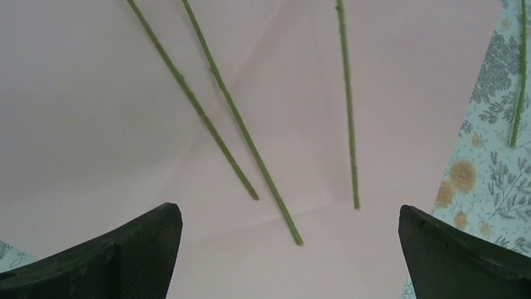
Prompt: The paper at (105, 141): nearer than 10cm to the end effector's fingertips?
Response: no

